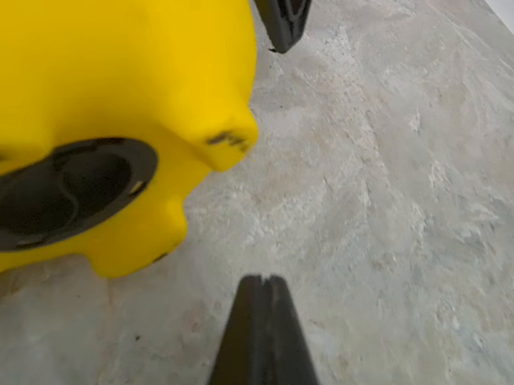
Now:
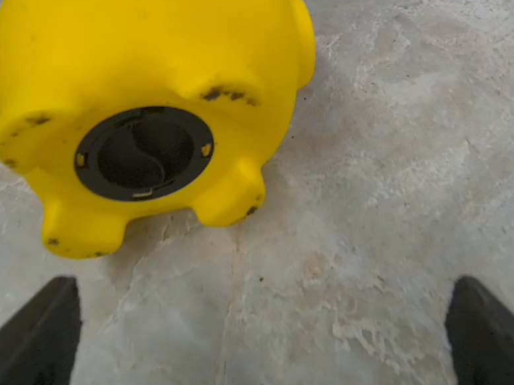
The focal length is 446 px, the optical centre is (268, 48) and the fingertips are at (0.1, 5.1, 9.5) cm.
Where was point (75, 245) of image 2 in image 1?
out of view
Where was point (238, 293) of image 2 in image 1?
[110, 359]
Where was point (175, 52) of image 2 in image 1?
[183, 79]
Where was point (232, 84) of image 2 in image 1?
[242, 129]
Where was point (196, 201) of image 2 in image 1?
[95, 247]
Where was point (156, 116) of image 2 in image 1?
[110, 147]
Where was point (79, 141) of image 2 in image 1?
out of view
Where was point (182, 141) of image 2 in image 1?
[109, 175]
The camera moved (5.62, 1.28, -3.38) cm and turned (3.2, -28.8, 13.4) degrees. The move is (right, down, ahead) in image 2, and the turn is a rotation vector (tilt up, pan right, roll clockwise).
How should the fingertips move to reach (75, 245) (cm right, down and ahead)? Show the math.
Same point in image 1: out of view, so can't triangulate
Estimated depth ≈ 14.8 cm
Right of the camera ≈ -6.4 cm
Down from the camera ≈ 6.1 cm
From the fingertips = (right, down, depth) - fingertips = (-6.4, 6.1, 14.8) - (0.1, 5.1, 9.5) = (-6.5, 1.0, 5.3) cm
Is that point where the fingertips would close? no
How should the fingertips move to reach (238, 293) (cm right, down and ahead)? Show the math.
Same point in image 1: (110, 359)
Lens distortion: small
Without the rotation = (110, 359) rotated by (-3.2, 28.8, -13.4) degrees = (419, 398)
Disparity in x = 419 - 238 = 181 px
Pixels from centre = 419 - 268 = 151 px
Depth = (focal length * move right - pixels from centre * move ahead) / disparity = (446 * 5.62 - 151 * (-3.38)) / 181 = (2506.52 - (-510.38)) / 181 = 3016.9 / 181 = 16.7 cm
Right of the camera ≈ -1.1 cm
Down from the camera ≈ 8.6 cm
From the fingertips = (right, down, depth) - fingertips = (-1.1, 8.6, 16.7) - (0.1, 5.1, 9.5) = (-1.2, 3.5, 7.2) cm
Is that point where the fingertips would close? no
